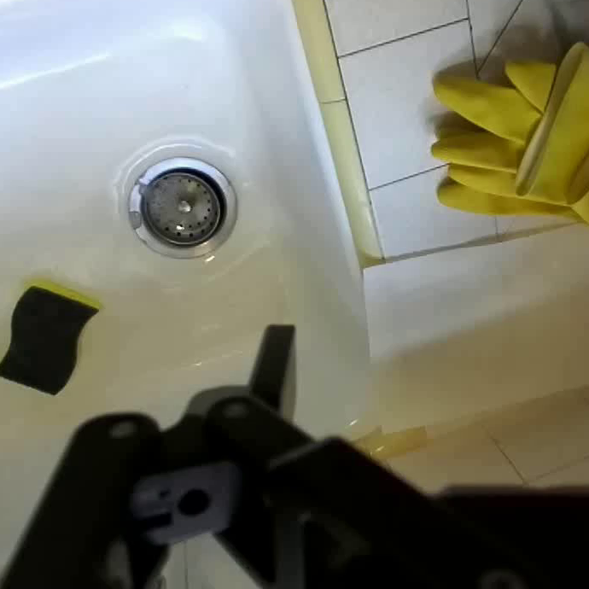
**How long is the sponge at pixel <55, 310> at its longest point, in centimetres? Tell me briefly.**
Roughly 11.6 cm at its longest.

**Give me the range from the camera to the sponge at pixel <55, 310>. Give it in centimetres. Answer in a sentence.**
Its depth is about 65.3 cm.

